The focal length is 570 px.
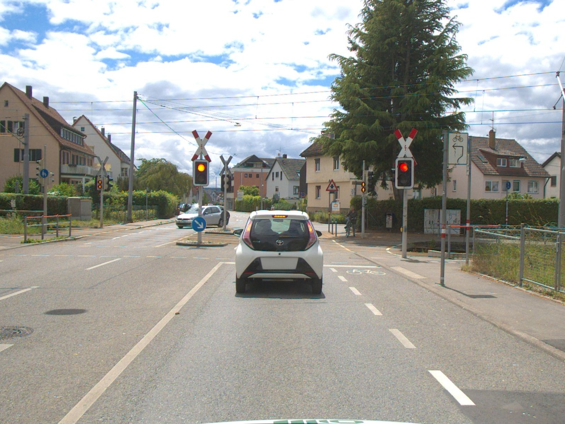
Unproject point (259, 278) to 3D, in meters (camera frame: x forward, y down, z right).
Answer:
(10.49, 1.17, -0.43)

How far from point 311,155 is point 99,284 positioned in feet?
170

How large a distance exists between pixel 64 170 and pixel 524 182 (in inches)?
2029

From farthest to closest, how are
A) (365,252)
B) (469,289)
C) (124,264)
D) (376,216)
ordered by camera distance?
(376,216), (365,252), (124,264), (469,289)

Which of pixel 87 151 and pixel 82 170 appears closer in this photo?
pixel 82 170

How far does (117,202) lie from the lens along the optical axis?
49.6m

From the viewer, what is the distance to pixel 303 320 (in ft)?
26.0

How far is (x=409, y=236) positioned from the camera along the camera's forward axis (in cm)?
3126

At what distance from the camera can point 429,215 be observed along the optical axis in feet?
106

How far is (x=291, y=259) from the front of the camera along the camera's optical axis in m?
10.2

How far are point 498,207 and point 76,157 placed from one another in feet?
167

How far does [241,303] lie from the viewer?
30.2 ft

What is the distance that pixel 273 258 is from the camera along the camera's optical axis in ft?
32.9

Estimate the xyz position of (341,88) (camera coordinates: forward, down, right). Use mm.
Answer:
(34349, -7103, 3560)

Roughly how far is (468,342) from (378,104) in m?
27.0

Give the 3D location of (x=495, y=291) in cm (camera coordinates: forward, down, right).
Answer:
(1092, 146, 409)

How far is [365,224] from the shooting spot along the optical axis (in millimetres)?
30689

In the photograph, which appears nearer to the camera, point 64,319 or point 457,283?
point 64,319

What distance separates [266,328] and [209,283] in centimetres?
434

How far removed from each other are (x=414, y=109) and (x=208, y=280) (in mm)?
21352

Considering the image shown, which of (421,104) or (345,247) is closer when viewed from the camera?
(345,247)

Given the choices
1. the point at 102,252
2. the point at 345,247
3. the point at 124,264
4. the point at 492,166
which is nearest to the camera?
the point at 124,264

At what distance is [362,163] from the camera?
105ft
